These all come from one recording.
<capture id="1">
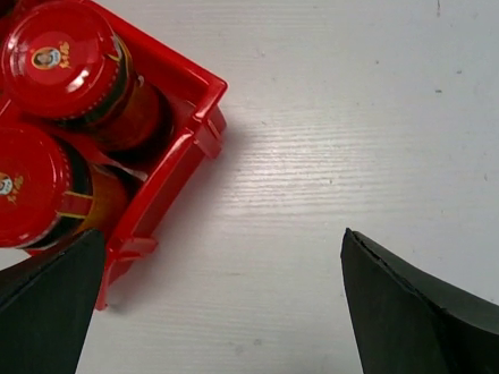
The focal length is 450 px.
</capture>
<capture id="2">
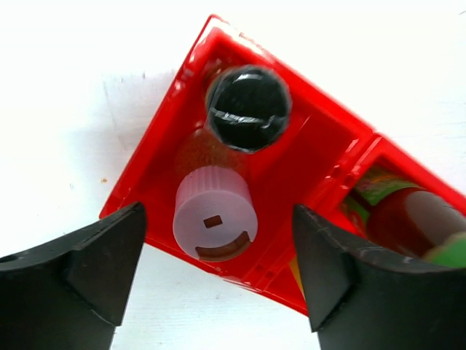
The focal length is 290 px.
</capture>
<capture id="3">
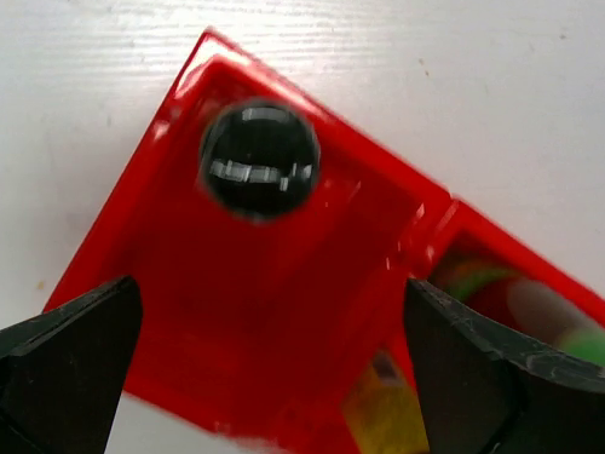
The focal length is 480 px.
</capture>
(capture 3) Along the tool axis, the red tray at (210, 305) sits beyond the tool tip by 6.3 cm.
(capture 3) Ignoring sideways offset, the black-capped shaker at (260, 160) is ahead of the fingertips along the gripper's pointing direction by 3.3 cm.
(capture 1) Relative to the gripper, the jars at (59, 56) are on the left.
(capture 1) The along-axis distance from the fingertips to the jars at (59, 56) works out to 11.9 cm.
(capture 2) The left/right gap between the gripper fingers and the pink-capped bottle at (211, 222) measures 0.3 cm left.
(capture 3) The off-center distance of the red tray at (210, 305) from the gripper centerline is 4.0 cm left.
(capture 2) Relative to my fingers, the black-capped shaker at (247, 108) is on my right.
